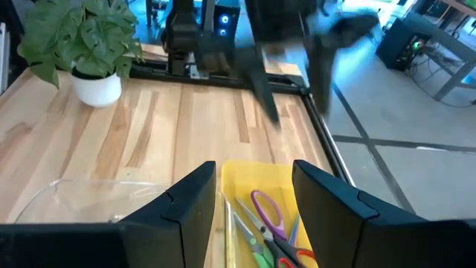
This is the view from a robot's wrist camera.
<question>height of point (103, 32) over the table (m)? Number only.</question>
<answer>0.193</answer>
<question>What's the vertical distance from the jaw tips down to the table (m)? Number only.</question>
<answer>0.318</answer>
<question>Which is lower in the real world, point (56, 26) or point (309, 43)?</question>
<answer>point (56, 26)</answer>
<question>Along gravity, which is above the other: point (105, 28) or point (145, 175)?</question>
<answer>point (105, 28)</answer>
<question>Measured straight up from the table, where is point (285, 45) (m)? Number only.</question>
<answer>0.303</answer>
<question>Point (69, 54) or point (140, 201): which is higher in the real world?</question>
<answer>point (69, 54)</answer>
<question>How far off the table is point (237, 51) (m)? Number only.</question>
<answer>0.298</answer>
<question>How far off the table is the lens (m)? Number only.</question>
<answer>0.406</answer>
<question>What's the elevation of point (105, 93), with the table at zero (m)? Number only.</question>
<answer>0.042</answer>
